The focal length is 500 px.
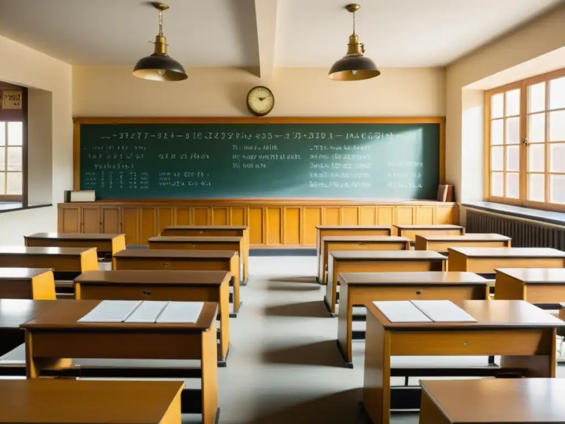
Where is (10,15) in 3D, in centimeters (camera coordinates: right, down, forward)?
(-259, -187, 477)

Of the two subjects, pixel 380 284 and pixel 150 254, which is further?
pixel 150 254

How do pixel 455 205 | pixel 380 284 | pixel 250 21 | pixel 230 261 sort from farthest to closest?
1. pixel 455 205
2. pixel 250 21
3. pixel 230 261
4. pixel 380 284

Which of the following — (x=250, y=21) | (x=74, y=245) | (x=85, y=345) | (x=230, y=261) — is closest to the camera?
(x=85, y=345)

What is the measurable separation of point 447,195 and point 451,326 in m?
5.25

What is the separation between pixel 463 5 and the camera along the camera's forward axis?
176 inches

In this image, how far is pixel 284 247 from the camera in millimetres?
6891

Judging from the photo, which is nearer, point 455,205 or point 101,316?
point 101,316

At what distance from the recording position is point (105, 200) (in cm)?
705

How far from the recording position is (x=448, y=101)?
23.1 feet

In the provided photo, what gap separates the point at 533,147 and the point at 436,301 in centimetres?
400

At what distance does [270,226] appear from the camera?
22.7ft

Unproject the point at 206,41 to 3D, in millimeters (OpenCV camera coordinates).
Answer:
(-865, -1946, 5703)

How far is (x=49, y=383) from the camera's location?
135cm

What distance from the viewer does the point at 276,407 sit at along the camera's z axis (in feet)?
7.64

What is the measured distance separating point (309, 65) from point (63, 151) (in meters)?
3.60

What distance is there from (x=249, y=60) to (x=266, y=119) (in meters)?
0.85

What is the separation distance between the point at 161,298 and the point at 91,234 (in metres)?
2.07

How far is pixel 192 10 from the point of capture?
4.63 metres

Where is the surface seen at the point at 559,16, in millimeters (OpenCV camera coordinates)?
(2469, -1745, 4465)

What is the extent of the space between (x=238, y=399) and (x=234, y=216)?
15.1ft

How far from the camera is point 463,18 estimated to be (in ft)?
15.9

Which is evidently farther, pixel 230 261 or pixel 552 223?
pixel 552 223
